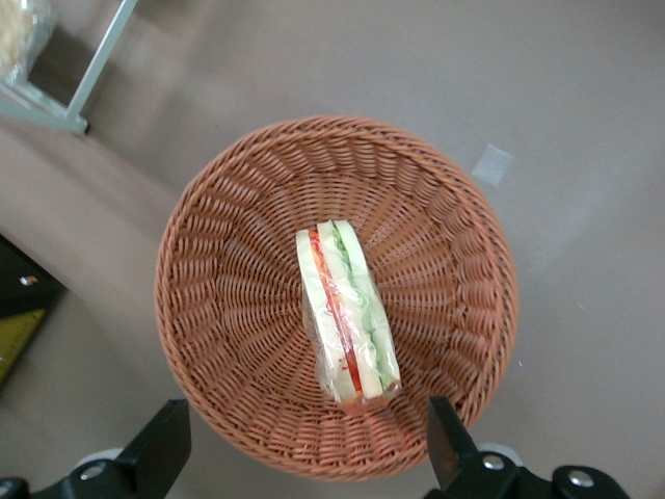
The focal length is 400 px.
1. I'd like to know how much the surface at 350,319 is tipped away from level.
39 degrees
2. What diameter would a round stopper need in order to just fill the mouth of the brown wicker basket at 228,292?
27 cm
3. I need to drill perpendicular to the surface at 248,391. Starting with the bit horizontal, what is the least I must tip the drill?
28 degrees
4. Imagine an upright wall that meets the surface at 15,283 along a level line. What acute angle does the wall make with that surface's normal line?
89 degrees
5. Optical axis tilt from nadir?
9 degrees
